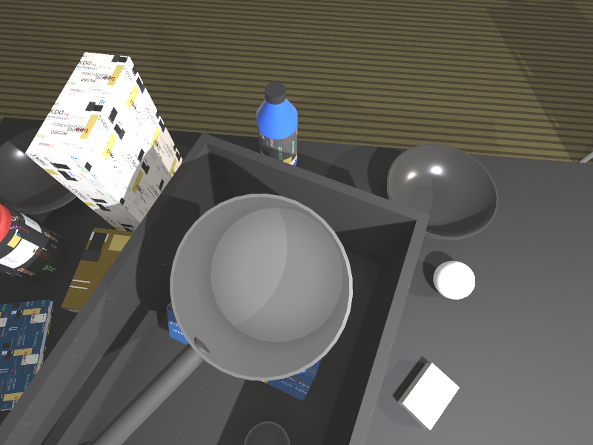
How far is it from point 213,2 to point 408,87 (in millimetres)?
1273

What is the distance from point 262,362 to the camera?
0.332 m

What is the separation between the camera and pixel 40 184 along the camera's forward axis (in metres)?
0.586

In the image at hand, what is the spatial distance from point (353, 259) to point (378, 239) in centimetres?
8.4

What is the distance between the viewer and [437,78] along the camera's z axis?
1.734 m

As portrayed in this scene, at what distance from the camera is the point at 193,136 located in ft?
2.095

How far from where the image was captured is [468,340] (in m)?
0.485

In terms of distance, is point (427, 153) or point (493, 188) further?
point (427, 153)

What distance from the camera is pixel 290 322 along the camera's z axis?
0.388 m

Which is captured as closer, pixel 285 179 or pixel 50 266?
pixel 285 179

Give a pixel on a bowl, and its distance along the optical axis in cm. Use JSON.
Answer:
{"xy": [444, 190], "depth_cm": 58.7}

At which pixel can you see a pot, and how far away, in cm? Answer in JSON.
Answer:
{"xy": [250, 298], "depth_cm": 39.4}

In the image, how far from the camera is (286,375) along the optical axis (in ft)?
0.972

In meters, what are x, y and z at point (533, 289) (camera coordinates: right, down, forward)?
(0.371, 0.105, 0.518)

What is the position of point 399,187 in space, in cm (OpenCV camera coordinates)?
(18.1, -6.2, 57.9)

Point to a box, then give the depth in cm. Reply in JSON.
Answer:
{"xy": [107, 141], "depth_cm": 39.5}

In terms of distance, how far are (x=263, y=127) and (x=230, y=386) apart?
0.375 meters

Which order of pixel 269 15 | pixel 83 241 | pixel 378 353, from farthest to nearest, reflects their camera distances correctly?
1. pixel 269 15
2. pixel 83 241
3. pixel 378 353

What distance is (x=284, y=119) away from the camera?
1.607 ft

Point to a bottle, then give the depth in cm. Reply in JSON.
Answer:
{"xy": [277, 124], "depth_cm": 49.2}

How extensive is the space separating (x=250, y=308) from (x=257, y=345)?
0.044m
